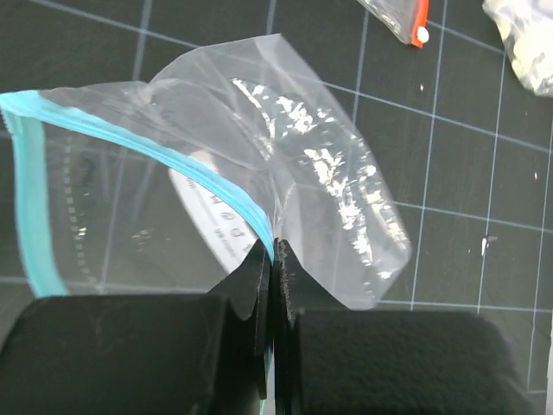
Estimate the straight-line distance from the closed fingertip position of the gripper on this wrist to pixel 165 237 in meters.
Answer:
0.171

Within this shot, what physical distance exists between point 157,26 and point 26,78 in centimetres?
11.1

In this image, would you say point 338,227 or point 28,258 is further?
point 338,227

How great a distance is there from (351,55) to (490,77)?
20.3 centimetres

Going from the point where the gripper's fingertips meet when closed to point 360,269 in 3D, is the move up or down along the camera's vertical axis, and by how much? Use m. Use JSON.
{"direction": "down", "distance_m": 0.047}

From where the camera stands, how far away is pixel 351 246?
0.347 meters

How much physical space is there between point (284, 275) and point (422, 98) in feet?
1.183

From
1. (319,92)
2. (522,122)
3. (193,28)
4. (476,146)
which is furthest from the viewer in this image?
(522,122)

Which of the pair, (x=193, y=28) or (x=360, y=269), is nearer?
(x=193, y=28)

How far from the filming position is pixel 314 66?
1.117 ft

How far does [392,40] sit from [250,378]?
0.401 metres

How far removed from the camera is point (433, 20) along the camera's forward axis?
15.44 inches

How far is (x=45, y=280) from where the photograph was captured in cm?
26.1

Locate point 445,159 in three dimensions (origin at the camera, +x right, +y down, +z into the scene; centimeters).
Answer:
(19.8, -5.6, 39.8)

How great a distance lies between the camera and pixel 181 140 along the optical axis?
0.280 m

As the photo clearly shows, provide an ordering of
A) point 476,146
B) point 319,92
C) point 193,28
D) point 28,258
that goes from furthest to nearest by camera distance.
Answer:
point 476,146 → point 319,92 → point 193,28 → point 28,258

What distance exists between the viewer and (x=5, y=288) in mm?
253

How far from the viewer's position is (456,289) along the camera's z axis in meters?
0.403

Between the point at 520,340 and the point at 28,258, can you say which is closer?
the point at 28,258

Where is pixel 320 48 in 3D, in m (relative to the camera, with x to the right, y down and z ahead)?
(0.044, -0.161, 0.343)

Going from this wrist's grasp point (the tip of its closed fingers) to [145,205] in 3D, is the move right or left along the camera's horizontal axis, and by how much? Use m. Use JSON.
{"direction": "left", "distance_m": 0.109}

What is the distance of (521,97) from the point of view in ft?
1.452

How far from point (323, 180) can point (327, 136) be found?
0.045 meters

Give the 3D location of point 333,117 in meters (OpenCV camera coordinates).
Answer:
(0.057, -0.092, 0.344)

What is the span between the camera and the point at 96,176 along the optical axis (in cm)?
27.3

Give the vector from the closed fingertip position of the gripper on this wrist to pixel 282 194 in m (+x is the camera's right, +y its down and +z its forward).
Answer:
(0.008, -0.029, 0.166)

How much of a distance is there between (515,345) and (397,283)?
8.38 inches
